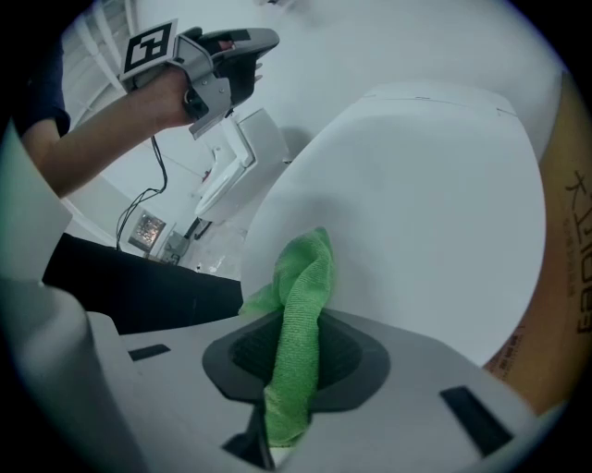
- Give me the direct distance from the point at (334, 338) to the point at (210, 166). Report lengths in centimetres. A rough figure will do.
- 265 centimeters.
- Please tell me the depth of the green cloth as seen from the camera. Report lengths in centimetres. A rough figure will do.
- 9 centimeters.
